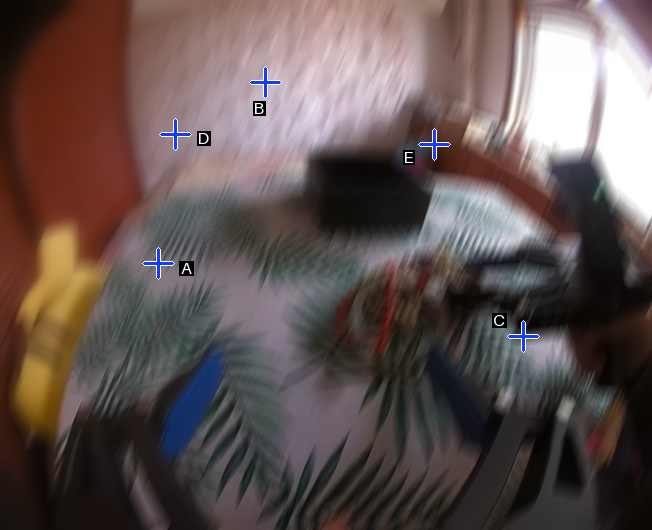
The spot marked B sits 1.5 metres from the camera.
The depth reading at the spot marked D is 1.5 metres.
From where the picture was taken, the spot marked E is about 1.7 metres away.
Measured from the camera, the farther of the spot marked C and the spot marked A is the spot marked A.
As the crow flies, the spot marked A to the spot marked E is 2.1 metres.
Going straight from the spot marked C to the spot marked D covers 2.3 metres.
